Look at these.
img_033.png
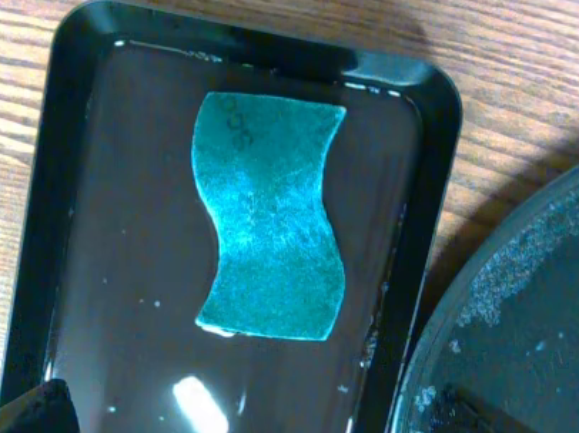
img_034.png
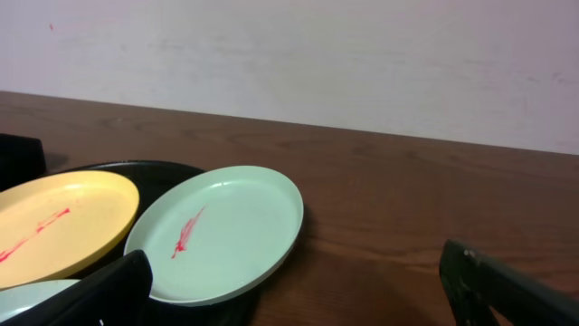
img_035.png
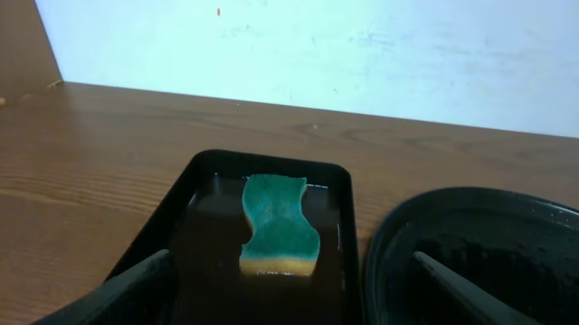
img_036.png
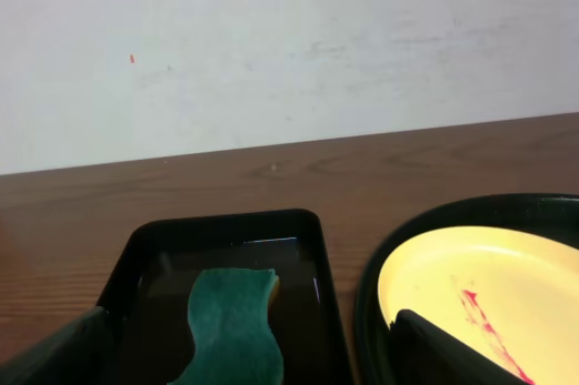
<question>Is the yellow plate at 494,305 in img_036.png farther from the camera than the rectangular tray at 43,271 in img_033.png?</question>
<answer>Yes</answer>
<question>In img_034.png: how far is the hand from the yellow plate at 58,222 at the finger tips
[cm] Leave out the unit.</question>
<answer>36.7</answer>
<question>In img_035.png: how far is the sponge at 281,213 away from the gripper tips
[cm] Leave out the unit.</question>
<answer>20.2</answer>
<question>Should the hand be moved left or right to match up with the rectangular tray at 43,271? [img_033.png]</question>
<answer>left</answer>
